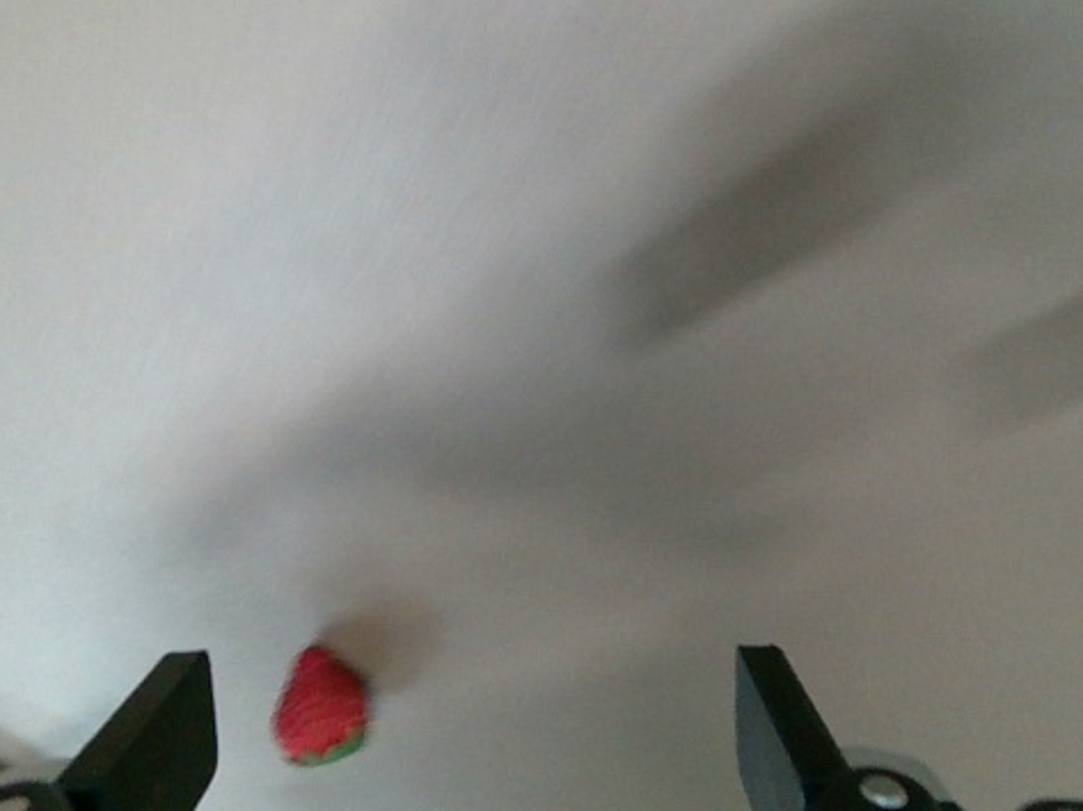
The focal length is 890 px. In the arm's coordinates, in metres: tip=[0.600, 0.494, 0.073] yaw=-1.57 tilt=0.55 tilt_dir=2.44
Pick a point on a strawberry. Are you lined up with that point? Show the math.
Strawberry: at (323, 713)
Going straight down, the gripper lands at: (588, 449)
Error right in the image: about -0.084 m
Error up in the image: about -0.122 m
Image right, in the arm's axes = (cos(yaw), sin(yaw)) = (cos(-1.57), sin(-1.57)) = (0.001, -1.000)
Image up, in the arm's axes = (-sin(yaw), cos(yaw)) = (1.000, 0.001)
Move = error right * image right + error up * image up = -0.084 * (0.001, -1.000) + (-0.122) * (1.000, 0.001) = (-0.122, 0.084) m
New position = tip + move = (0.600, 0.494) + (-0.122, 0.084) = (0.478, 0.578) m
Length of the move = sqrt((-0.122)^2 + 0.084^2) = 0.148 m
Lined up (within 0.02 m)? 0.148 >= 0.02, so no
